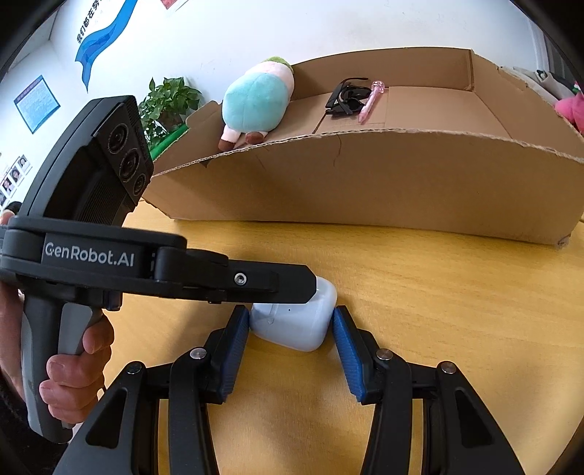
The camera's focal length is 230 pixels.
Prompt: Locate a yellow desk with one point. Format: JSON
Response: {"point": [438, 292]}

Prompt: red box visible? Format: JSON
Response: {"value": false}

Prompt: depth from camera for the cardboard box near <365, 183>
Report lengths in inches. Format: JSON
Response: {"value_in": 3.9}

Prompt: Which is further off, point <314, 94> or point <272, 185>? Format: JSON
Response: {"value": "point <314, 94>"}

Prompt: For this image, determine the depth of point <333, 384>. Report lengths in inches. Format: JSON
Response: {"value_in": 3.9}

